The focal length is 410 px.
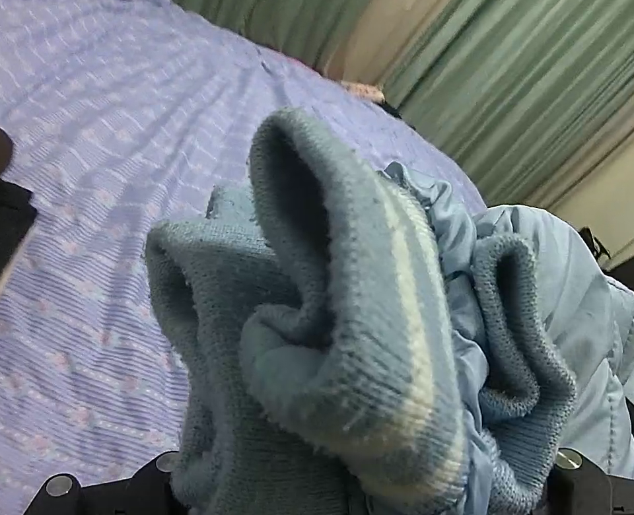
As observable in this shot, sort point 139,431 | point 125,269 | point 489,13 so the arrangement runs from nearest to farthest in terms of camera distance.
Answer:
point 139,431, point 125,269, point 489,13

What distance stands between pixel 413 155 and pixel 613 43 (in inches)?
70.07

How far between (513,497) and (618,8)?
2.80 m

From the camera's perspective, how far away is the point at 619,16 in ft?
5.33

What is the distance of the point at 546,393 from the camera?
6.3 centimetres

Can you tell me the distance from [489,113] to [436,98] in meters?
0.36

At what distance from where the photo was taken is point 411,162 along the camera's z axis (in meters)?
1.34

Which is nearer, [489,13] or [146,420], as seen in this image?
[146,420]

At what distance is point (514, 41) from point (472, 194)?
44.50 inches

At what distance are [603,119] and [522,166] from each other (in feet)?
2.28

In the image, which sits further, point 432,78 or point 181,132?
point 432,78

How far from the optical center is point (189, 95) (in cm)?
84.6

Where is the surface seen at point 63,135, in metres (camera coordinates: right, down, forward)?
(-0.428, -0.205, 0.563)

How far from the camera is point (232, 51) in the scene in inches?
46.91

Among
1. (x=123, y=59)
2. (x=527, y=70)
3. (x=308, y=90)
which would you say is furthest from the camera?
(x=527, y=70)

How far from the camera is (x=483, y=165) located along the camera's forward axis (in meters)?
2.46

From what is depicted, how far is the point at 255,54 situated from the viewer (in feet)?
4.25

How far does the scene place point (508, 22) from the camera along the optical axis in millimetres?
1817

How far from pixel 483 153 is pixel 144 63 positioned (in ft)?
7.08

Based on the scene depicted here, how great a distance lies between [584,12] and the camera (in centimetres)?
167.6

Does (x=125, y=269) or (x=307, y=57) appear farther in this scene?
(x=307, y=57)

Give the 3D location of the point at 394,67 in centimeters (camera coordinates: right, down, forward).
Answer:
(41.2, -108.7, 210.0)

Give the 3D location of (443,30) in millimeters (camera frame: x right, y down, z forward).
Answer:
(655, -1267, 1910)
